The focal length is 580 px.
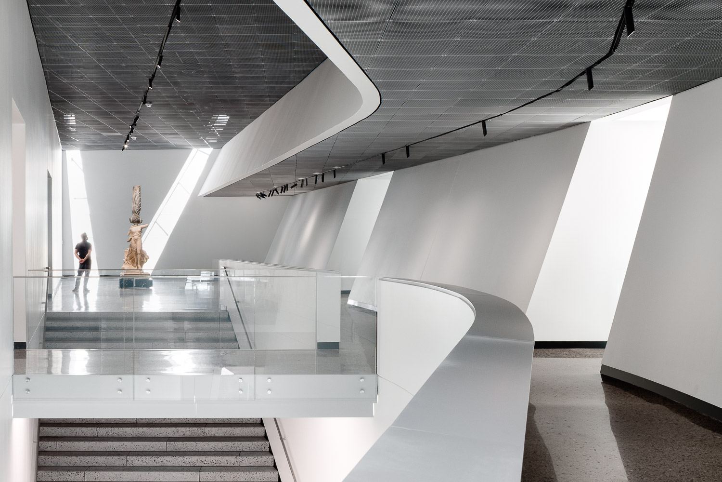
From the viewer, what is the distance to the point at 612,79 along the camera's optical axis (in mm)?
5637

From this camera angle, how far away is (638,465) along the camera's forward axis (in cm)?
320

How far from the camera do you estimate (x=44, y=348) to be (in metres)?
6.85

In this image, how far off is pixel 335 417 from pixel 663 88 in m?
5.25

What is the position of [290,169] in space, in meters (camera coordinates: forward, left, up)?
(12.69, 1.56, 1.56)

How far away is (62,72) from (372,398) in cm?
807

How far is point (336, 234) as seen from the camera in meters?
15.8

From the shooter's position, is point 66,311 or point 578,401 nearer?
point 578,401

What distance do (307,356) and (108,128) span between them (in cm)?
1163

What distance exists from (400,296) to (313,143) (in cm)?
361

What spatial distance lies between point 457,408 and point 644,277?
17.4ft

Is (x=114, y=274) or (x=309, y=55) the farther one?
(x=309, y=55)

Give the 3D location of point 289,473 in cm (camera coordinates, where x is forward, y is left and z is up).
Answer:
(985, 122, -395)

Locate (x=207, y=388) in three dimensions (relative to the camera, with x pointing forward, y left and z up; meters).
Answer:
(6.84, 1.81, -1.74)

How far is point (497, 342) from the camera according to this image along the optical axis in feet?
7.08

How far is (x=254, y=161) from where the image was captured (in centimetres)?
1280

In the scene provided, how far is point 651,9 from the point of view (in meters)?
3.88

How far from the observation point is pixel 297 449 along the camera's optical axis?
930 centimetres

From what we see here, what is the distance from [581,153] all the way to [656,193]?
5.58 feet

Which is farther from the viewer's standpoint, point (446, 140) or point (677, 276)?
point (446, 140)

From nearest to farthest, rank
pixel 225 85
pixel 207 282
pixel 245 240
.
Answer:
pixel 207 282, pixel 225 85, pixel 245 240

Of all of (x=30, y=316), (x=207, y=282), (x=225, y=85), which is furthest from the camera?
(x=225, y=85)

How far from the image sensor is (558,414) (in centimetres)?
439
